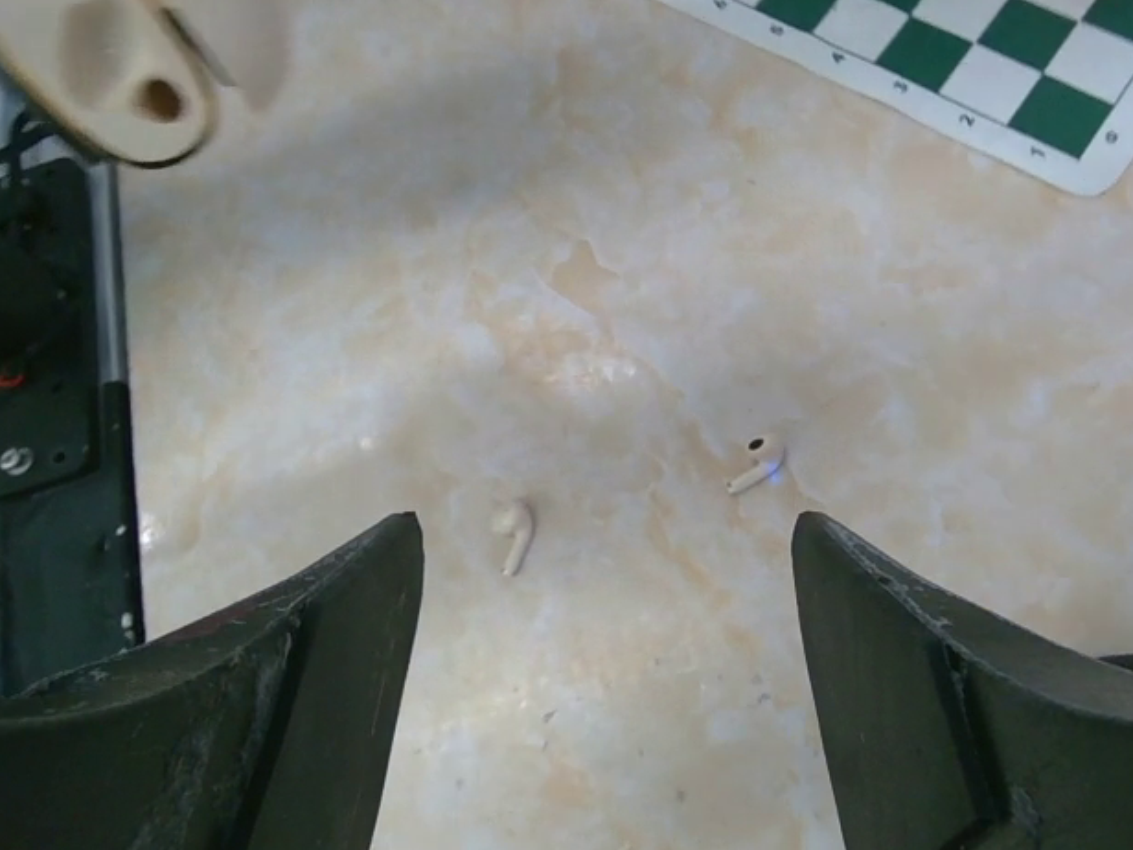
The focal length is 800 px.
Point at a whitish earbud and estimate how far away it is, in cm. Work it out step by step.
Location: (767, 451)
Edge pixels: (745, 491), (775, 436)
Size in the image = √((775 - 745)² + (491 - 436)²) = 63 px
Real size ≈ 2.8 cm
Depth = focal length · real size / size in the image = 800 · 2.8 / 63 = 35.6 cm
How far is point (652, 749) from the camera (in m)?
0.32
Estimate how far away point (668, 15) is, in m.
0.44
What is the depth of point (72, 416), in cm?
39.9
